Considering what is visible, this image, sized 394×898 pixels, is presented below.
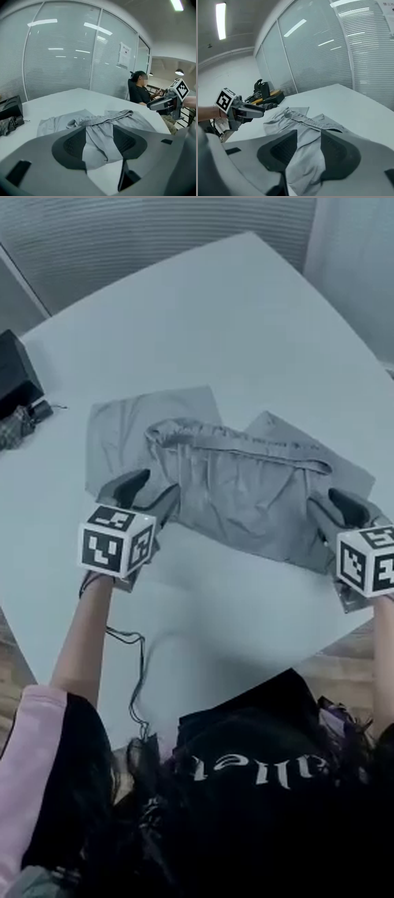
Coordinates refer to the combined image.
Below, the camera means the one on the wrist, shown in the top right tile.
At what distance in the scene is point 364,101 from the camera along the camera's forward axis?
0.248 m

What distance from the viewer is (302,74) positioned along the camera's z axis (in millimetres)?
1161

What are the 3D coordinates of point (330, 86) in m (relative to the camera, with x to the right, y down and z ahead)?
(0.398, -0.139, 0.707)

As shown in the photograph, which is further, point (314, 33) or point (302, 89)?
point (302, 89)

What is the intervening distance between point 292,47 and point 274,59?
718 mm

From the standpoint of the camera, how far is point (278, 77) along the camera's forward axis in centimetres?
178.9

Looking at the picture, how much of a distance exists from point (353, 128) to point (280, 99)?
699 millimetres

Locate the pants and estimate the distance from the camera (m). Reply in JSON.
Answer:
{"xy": [301, 122], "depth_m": 0.305}

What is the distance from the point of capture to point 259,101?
144.7cm

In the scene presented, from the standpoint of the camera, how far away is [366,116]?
172mm

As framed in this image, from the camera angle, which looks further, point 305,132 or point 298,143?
point 305,132

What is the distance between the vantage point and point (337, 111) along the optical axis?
285 millimetres

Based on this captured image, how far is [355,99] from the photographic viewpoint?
302 millimetres

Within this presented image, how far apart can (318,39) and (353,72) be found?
0.634 m

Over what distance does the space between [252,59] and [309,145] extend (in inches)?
140.50

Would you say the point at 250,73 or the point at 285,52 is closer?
the point at 285,52

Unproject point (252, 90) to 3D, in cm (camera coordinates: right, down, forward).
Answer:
(-184.2, -29.7, 274.0)

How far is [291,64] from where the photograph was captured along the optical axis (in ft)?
4.065
